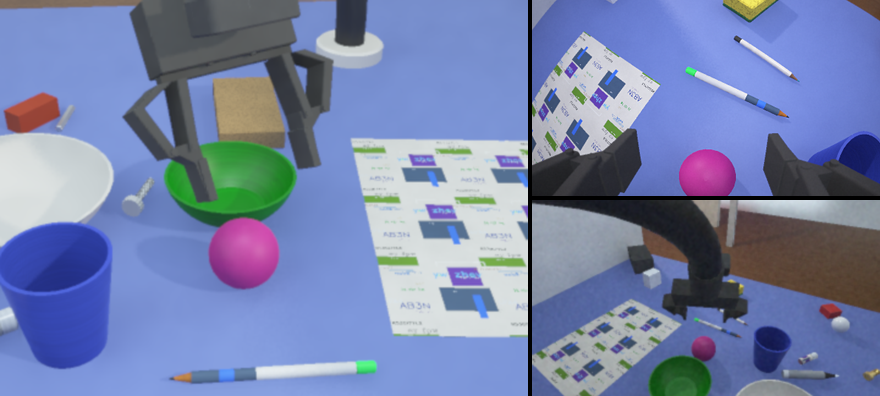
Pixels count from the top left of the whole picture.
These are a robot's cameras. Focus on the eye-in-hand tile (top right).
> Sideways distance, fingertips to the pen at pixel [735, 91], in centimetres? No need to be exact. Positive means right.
+3
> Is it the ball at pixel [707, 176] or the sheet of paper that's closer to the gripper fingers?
ball
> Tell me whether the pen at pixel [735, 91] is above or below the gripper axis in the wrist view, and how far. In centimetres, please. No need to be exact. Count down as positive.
-1
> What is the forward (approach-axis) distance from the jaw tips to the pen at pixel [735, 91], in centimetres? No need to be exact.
12
